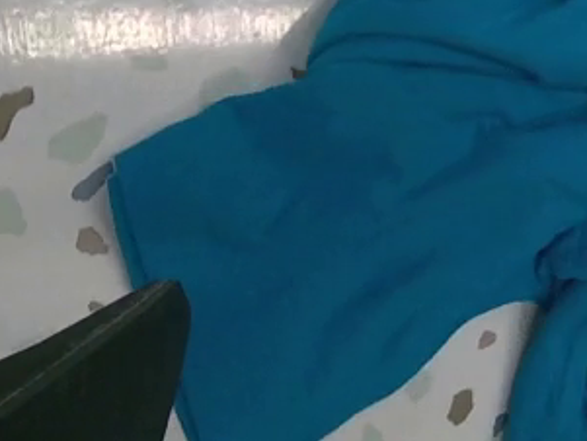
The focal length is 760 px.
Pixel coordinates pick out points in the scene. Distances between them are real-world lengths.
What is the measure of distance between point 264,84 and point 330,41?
0.031m

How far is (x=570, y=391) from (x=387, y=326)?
9.5 centimetres

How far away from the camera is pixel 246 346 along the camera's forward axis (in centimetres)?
28.3

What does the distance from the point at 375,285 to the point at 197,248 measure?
0.067 m

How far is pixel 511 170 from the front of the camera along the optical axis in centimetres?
28.1

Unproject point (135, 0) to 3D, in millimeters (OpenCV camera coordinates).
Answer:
(-52, -74, 263)

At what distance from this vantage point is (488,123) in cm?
27.8

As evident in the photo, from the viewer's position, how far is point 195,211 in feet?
0.884

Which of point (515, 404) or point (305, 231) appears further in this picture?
point (515, 404)

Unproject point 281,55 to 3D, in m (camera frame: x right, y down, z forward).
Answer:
(-0.004, -0.061, 0.283)

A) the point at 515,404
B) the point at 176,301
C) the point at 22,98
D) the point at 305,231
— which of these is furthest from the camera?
the point at 515,404

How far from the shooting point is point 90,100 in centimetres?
26.2

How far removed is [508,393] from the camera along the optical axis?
0.338m

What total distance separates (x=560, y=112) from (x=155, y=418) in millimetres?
209

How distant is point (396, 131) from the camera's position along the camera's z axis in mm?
271

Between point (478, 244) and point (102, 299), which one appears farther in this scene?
point (478, 244)

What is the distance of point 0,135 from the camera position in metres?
0.254

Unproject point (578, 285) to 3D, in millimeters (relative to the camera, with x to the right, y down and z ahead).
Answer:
(122, 29, 315)

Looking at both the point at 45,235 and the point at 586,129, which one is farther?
the point at 586,129

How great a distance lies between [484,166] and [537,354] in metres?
0.096

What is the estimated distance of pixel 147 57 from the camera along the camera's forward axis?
0.266 metres

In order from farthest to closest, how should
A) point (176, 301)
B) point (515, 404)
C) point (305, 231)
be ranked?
point (515, 404) → point (305, 231) → point (176, 301)

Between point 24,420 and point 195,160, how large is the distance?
17.8 cm
